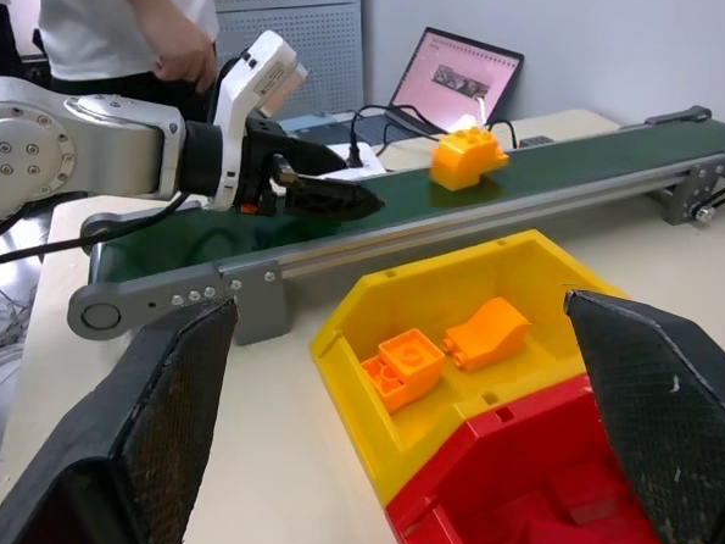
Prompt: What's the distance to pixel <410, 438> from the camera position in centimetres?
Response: 30.7

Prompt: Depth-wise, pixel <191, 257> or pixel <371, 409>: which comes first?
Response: pixel <371, 409>

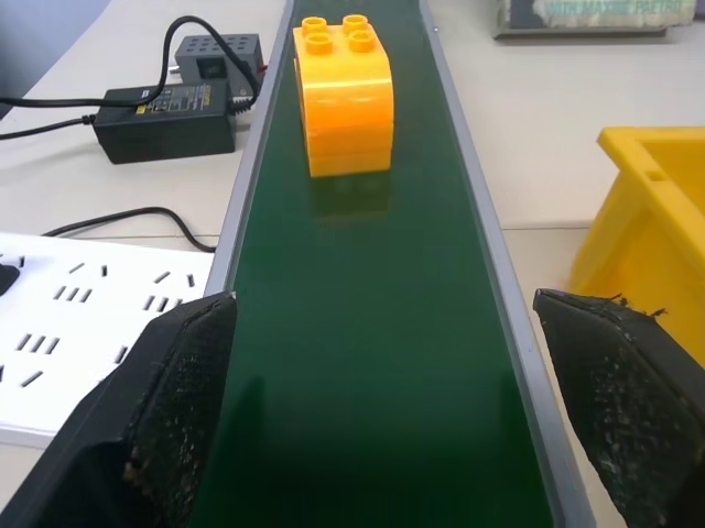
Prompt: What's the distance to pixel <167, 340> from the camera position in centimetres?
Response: 7.1

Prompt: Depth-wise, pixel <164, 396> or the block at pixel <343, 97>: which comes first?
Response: pixel <164, 396>

